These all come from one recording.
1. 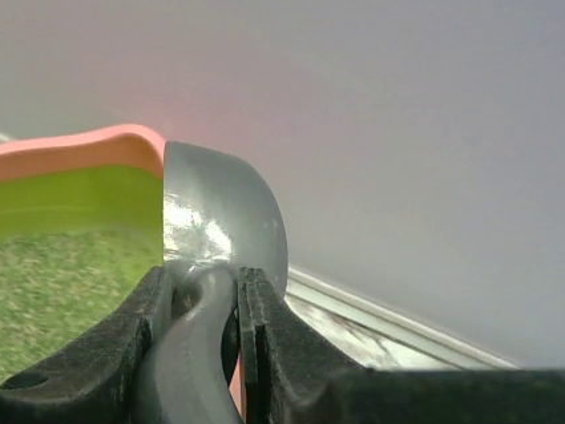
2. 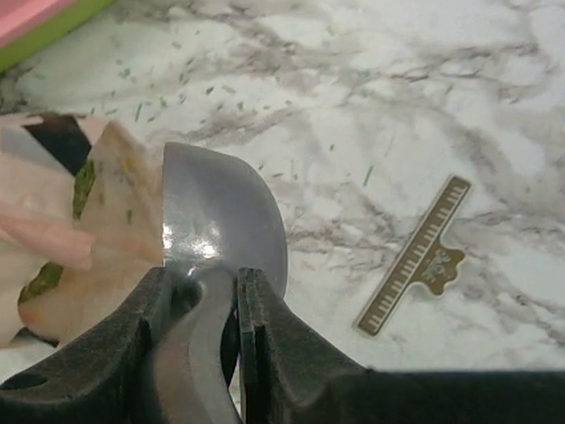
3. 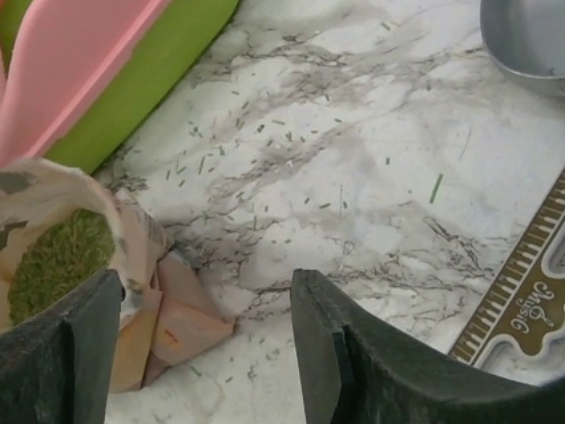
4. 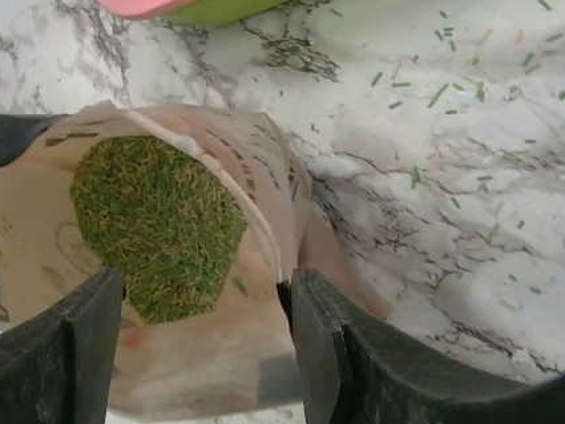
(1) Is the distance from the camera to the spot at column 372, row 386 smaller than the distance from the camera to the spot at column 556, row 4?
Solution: Yes.
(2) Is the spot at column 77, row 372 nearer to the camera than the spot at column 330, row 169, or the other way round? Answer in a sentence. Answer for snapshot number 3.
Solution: The spot at column 77, row 372 is closest.
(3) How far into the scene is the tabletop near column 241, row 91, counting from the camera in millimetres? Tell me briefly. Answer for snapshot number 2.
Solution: 440 mm or so.
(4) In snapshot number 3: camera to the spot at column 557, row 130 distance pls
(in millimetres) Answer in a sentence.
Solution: I'd say 291 mm.
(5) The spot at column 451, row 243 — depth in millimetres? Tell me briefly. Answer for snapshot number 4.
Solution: Roughly 290 mm from the viewpoint.
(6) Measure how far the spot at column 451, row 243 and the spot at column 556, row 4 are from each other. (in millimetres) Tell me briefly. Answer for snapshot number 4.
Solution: ~133 mm
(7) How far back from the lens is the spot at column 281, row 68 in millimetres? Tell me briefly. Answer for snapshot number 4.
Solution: Around 362 mm.
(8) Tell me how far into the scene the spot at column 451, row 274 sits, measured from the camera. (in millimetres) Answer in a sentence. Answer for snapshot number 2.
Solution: The spot at column 451, row 274 sits about 428 mm away.
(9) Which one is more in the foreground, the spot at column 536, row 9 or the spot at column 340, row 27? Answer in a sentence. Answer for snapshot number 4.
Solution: It's the spot at column 536, row 9.
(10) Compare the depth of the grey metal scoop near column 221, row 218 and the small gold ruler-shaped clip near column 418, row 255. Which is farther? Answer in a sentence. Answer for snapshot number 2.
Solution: The small gold ruler-shaped clip is more distant.
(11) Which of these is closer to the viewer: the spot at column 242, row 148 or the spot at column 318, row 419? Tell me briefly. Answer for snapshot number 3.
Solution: Should be the spot at column 318, row 419.
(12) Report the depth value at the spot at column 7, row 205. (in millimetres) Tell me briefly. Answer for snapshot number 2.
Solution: Estimated at 212 mm.
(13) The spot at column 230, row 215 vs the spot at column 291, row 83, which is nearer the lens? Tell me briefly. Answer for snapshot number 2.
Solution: The spot at column 230, row 215, I think.
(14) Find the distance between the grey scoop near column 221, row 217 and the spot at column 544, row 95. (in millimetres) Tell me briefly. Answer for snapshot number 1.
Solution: Estimated: 290 mm.
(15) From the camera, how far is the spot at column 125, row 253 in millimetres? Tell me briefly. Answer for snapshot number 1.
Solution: About 511 mm.
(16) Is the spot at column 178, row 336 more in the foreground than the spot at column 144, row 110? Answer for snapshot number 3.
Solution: Yes.
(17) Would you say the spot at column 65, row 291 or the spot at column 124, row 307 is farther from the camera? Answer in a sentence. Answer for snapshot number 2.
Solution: The spot at column 65, row 291 is more distant.
